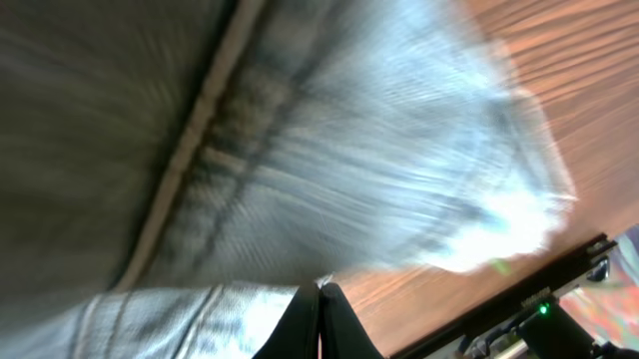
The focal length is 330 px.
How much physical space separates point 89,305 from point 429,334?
36.1 cm

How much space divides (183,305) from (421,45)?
0.141m

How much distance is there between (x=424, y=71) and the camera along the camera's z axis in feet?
0.372

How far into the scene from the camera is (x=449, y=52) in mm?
113

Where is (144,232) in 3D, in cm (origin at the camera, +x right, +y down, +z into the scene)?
(-5.9, 1.8, 10.8)

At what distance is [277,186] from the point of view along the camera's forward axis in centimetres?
11.9

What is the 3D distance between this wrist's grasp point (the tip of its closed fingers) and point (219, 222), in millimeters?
47

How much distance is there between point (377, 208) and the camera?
15.7 cm

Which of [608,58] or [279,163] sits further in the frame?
[608,58]

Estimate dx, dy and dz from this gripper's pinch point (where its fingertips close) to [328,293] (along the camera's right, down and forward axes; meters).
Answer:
(0.003, -0.005, -0.013)

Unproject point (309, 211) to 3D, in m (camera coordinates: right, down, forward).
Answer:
(-0.005, 0.013, 0.136)

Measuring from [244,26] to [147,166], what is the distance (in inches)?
1.90

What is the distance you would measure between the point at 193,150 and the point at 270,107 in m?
0.026

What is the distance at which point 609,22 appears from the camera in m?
0.140

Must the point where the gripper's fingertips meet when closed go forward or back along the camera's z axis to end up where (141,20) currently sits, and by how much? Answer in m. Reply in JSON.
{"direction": "back", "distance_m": 0.023}

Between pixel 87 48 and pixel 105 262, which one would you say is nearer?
pixel 87 48

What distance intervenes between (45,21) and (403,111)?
10.4cm

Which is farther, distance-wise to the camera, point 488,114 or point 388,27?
point 488,114

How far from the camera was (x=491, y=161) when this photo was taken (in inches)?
6.80

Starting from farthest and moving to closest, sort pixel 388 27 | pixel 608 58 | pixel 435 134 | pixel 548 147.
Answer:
pixel 548 147 → pixel 608 58 → pixel 435 134 → pixel 388 27

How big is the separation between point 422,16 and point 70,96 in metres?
0.099

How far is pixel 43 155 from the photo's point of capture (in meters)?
0.081

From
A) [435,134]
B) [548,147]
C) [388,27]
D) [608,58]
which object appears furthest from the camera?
[548,147]

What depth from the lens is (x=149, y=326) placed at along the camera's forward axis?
0.142 meters

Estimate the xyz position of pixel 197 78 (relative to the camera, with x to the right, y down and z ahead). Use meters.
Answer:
(-0.032, -0.027, 0.084)

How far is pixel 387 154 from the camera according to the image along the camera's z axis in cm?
13.3

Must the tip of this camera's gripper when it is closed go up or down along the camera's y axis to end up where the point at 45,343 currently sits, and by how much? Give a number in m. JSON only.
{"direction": "down", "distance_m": 0.028}
